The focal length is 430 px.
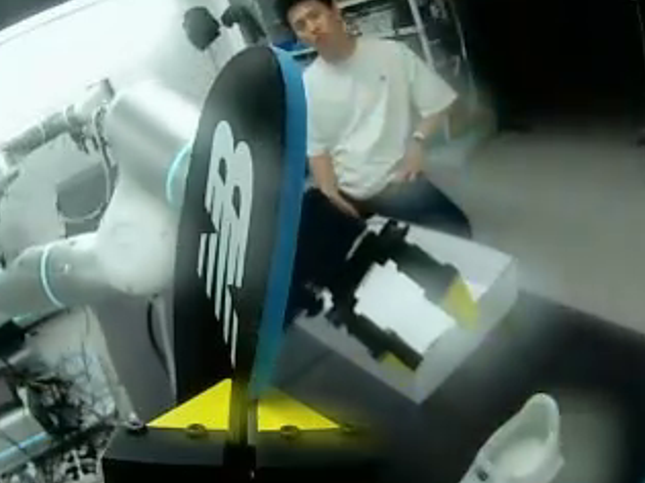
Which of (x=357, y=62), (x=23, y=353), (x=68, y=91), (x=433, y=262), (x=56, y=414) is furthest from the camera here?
(x=68, y=91)

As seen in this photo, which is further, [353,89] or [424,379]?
[353,89]

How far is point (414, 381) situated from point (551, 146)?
3.131 meters

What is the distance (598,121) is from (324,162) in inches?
117.75

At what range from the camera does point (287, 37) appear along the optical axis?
15.617 feet

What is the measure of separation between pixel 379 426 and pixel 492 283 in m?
0.288

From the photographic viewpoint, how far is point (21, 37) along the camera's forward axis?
3384 millimetres

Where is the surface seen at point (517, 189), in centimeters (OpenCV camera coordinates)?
(132.5, -33.3, 270.2)

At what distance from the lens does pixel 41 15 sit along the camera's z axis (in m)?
3.361

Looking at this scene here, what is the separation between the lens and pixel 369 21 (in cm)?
353.0

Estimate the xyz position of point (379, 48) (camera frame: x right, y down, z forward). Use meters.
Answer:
(0.229, -0.700, 1.468)

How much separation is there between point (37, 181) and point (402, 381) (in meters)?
4.432

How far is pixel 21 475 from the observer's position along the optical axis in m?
1.441

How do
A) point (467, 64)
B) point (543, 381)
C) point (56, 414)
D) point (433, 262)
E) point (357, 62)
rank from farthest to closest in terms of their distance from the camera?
point (467, 64) > point (56, 414) > point (357, 62) > point (543, 381) > point (433, 262)

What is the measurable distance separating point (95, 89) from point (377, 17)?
281.8 centimetres

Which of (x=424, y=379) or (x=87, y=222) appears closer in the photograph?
(x=424, y=379)

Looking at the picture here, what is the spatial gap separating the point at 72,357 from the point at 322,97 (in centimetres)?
213.9

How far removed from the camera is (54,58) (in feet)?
12.024

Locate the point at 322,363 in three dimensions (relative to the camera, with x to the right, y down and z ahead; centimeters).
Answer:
(0.4, 22.2, 77.1)

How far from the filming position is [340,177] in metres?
1.662

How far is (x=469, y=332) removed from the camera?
67.5cm

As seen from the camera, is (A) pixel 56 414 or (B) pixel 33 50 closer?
(A) pixel 56 414

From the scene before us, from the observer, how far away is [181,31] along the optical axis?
4370 mm
